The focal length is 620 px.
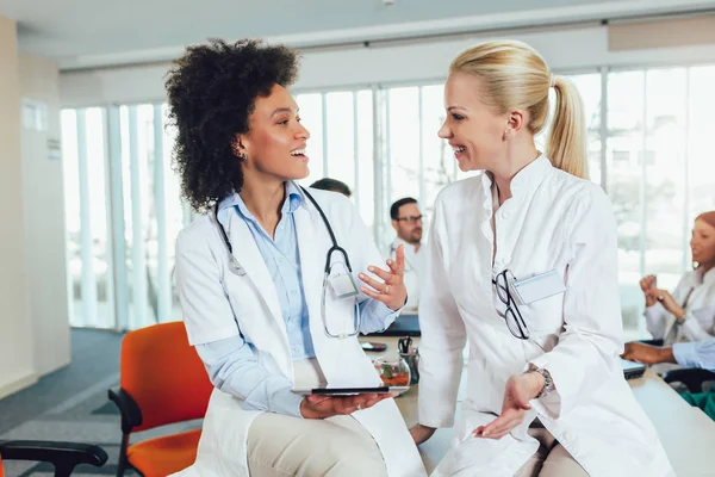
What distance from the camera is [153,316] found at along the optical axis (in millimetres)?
6914

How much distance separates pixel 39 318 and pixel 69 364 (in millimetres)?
530

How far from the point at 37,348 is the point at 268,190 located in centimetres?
460

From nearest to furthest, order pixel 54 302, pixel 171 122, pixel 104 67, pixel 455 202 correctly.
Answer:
pixel 455 202 → pixel 171 122 → pixel 54 302 → pixel 104 67

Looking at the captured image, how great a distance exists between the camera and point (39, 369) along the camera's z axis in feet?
17.6

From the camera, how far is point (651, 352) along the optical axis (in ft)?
8.56

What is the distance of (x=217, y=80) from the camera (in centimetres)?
173

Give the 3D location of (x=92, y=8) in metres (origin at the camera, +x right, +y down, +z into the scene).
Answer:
(-1.97, -1.70, 4.61)

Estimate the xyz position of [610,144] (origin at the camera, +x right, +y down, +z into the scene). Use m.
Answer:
(2.23, -0.82, 5.48)

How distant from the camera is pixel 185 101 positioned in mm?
1771

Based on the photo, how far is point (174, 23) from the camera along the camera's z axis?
5.07 meters

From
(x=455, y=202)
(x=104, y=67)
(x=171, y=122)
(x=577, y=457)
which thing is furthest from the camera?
(x=104, y=67)

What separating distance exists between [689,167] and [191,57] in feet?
15.8

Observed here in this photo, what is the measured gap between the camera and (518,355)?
1.39 meters

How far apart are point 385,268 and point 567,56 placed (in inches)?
177

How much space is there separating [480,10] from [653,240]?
8.19 feet

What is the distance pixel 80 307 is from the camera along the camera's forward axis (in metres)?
7.21

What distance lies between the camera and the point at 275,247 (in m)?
1.70

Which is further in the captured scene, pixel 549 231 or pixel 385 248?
pixel 385 248

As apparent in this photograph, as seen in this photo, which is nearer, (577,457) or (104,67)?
(577,457)

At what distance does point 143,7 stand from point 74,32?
0.95 metres

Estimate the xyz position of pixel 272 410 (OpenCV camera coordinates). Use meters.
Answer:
(-0.21, 0.42, 1.50)

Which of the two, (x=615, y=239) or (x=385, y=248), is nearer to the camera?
(x=615, y=239)
